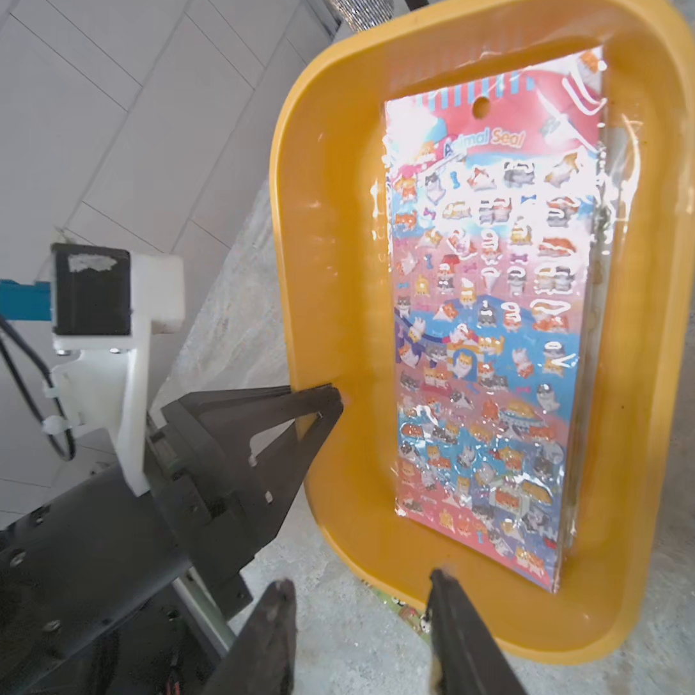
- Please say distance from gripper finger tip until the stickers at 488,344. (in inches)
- ~5.2 inches
